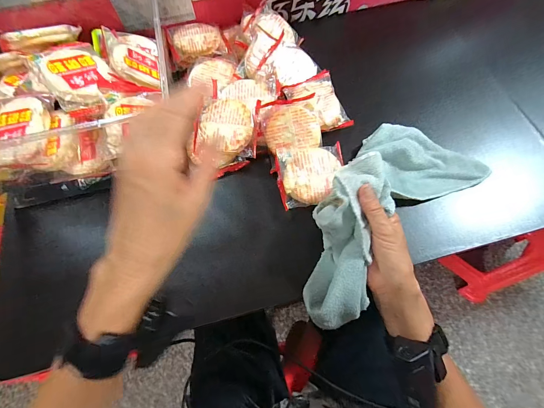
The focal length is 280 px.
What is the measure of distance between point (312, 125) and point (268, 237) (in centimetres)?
17.3

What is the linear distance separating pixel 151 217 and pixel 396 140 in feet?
1.141

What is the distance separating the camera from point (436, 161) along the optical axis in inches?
15.99

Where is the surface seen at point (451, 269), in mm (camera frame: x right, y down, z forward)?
(645, 234, 1013)

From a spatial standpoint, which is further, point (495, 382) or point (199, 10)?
point (495, 382)

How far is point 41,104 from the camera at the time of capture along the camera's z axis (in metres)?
0.356

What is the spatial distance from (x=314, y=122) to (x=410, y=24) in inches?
16.36

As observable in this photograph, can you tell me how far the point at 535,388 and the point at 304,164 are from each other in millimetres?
1162

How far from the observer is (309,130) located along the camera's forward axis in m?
0.410

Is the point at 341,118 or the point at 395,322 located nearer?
the point at 395,322

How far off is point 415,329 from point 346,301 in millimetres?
80

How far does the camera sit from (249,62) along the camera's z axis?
452 millimetres

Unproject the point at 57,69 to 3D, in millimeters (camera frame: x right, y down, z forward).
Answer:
(-266, -167, 351)

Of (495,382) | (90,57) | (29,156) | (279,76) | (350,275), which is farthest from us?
(495,382)

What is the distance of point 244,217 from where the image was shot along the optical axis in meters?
0.388

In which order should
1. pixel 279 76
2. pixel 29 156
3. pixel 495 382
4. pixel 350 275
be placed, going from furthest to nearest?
1. pixel 495 382
2. pixel 279 76
3. pixel 29 156
4. pixel 350 275

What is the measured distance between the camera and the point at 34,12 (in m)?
0.462

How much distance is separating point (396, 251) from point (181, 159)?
0.788 ft

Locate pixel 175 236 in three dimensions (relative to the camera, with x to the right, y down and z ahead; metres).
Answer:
(-0.071, 0.024, 0.210)

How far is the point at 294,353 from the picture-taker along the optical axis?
2.360ft

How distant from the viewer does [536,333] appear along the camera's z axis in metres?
0.994

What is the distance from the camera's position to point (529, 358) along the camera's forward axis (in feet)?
3.149

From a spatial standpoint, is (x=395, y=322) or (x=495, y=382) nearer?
(x=395, y=322)
